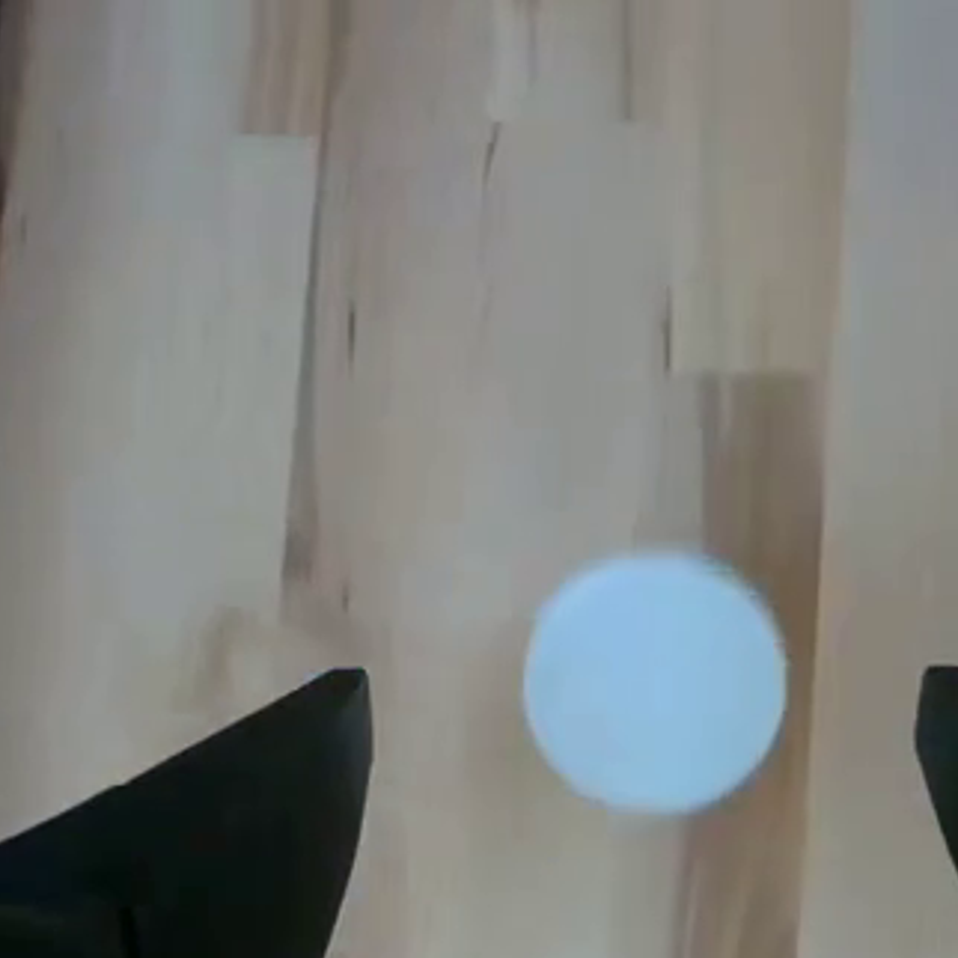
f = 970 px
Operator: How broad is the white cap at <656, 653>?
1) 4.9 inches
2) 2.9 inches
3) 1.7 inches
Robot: 3)
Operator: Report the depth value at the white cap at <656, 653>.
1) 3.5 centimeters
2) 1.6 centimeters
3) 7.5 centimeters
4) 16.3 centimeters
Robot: 4)
